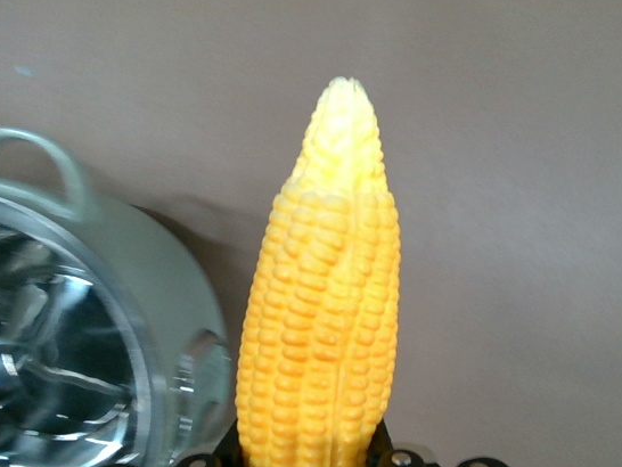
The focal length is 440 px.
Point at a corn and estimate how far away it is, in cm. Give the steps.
Location: (319, 329)
Endpoints: (249, 301), (396, 313)
Apparent span = sqrt((396 - 249)**2 + (313 - 301)**2) = 147 px
Physical span ~ 4.0 cm
Distance from the camera = focal length * physical span / apparent span = 440 * 4.0 / 147 = 12.0 cm
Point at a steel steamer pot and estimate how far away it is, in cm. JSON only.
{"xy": [96, 259], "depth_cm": 23.0}
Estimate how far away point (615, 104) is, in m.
0.34
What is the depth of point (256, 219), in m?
0.36
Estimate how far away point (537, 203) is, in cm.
35.1
